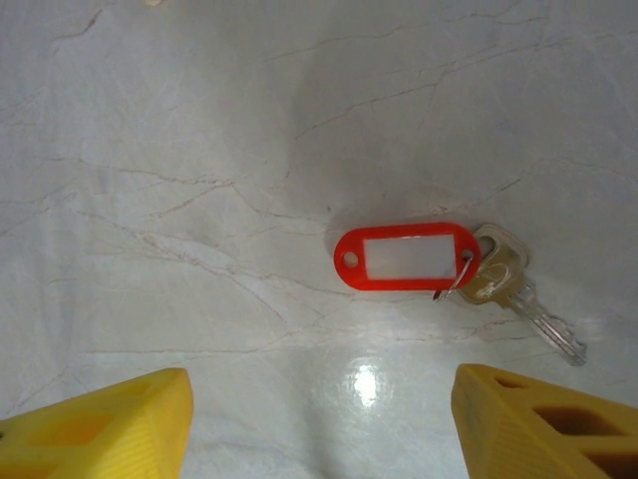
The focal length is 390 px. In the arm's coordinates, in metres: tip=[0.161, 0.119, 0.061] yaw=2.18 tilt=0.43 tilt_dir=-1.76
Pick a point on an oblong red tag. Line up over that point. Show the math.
Oblong red tag: at (404, 256)
Where the gripper would land: (365, 314)
Offset right in the picture ≈ 0.013 m
Offset up in the picture ≈ 0.022 m
Picture right, in the arm's axes = (cos(yaw), sin(yaw)) = (cos(2.18), sin(2.18)) = (-0.572, 0.820)
Picture up, in the arm's axes = (-sin(yaw), cos(yaw)) = (-0.820, -0.572)
Move = offset right × picture right + offset up × picture up = 0.013 × (-0.572, 0.820) + 0.022 × (-0.820, -0.572) = (-0.025, -0.002) m
Target = tip + move = (0.161, 0.119) + (-0.025, -0.002) = (0.136, 0.117) m
Distance to move = √((-0.025)² + (-0.002)²) = 0.025 m
Lined up before moving (within 0.02 m)? 0.025 ≥ 0.02, so no
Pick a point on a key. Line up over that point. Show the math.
Key: at (501, 281)
Where the gripper would land: (365, 314)
Offset right in the picture ≈ 0.044 m
Offset up in the picture ≈ 0.017 m
Picture right, in the arm's axes = (cos(yaw), sin(yaw)) = (cos(2.18), sin(2.18)) = (-0.572, 0.820)
Picture up, in the arm's axes = (-sin(yaw), cos(yaw)) = (-0.820, -0.572)
Move = offset right × picture right + offset up × picture up = 0.044 × (-0.572, 0.820) + 0.017 × (-0.820, -0.572) = (-0.039, 0.026) m
Target = tip + move = (0.161, 0.119) + (-0.039, 0.026) = (0.122, 0.145) m
Distance to move = √((-0.039)² + 0.026²) = 0.047 m
Lined up before moving (within 0.02 m)? 0.047 ≥ 0.02, so no
